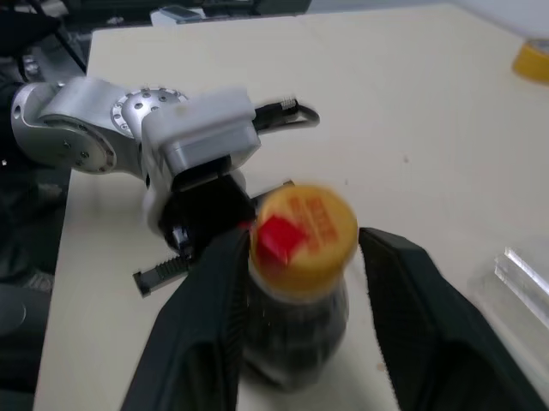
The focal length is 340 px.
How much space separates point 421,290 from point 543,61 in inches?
24.63

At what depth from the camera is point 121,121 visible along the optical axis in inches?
8.84

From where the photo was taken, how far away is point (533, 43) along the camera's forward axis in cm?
52.2

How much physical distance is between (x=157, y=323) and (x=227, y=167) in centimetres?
9.4

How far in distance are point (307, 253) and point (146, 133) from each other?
0.08 metres

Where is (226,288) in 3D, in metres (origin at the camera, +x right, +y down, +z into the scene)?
(-0.008, 0.017, 0.067)

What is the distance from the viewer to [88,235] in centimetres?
28.2

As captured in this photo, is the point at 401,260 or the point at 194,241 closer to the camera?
the point at 401,260

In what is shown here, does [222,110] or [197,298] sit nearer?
[197,298]

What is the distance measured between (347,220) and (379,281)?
0.80 inches

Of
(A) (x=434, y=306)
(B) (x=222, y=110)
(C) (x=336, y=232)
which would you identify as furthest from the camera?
(B) (x=222, y=110)

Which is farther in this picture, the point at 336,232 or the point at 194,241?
the point at 194,241

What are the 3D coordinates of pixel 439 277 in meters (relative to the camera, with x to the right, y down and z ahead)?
(0.037, 0.016, 0.071)

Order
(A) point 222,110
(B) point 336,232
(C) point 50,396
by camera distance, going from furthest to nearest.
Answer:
(C) point 50,396 → (A) point 222,110 → (B) point 336,232

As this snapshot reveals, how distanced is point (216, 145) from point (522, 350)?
0.828 feet

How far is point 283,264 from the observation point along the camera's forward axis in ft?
0.29

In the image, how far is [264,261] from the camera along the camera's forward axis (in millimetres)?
92

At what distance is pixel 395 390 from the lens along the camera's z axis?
0.08 metres

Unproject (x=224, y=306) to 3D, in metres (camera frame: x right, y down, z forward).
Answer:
(-0.008, 0.019, 0.063)

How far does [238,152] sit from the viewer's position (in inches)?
5.53

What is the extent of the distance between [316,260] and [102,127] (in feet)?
0.62

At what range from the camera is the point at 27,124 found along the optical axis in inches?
8.62

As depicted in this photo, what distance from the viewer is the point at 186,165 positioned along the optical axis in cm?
13.2
